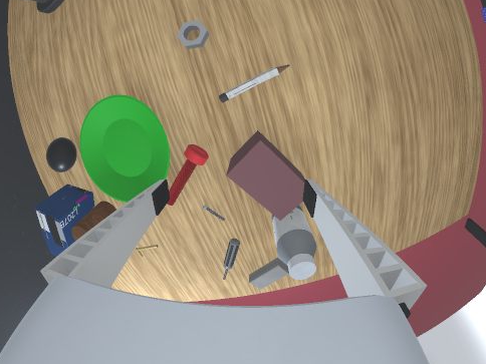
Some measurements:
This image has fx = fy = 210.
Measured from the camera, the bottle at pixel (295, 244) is 9 inches away.
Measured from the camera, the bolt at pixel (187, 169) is 10 inches away.
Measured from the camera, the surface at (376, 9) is 7 inches away.
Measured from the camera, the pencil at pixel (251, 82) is 9 inches away.
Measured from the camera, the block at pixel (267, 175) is 9 inches away.
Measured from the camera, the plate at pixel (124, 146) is 10 inches away.
